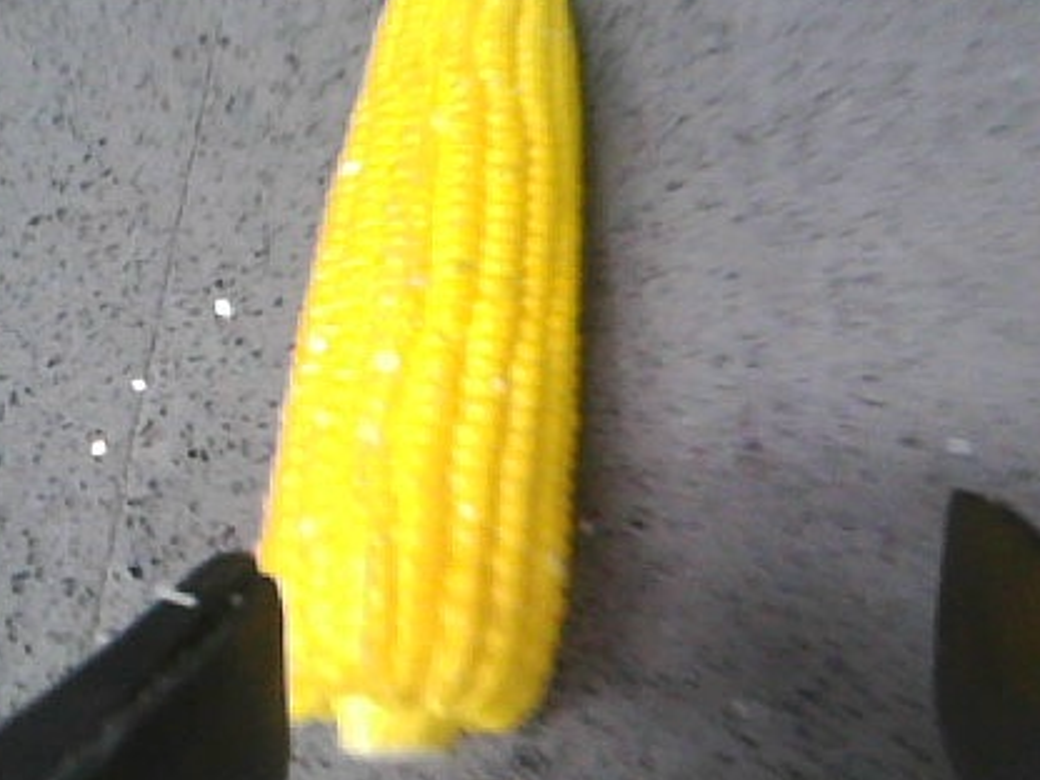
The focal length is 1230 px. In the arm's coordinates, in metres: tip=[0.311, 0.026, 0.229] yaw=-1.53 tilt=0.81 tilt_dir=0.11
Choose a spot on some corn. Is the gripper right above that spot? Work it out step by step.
Corn: at (416, 513)
Where the gripper would land: (678, 755)
Gap right in the image ~ -0.037 m
Gap up in the image ~ 0.032 m
Image right, in the arm's axes = (cos(yaw), sin(yaw)) = (cos(-1.53), sin(-1.53)) = (0.041, -0.999)
Image up, in the arm's axes = (-sin(yaw), cos(yaw)) = (0.999, 0.041)
Move = gap right * image right + gap up * image up = -0.037 * (0.041, -0.999) + 0.032 * (0.999, 0.041) = (0.030, 0.038) m
New position = tip + move = (0.311, 0.026) + (0.030, 0.038) = (0.341, 0.064) m
Length of the move = sqrt(0.030**2 + 0.038**2) = 0.048 m
Lined up (within 0.02 m)? 0.048 >= 0.02, so no
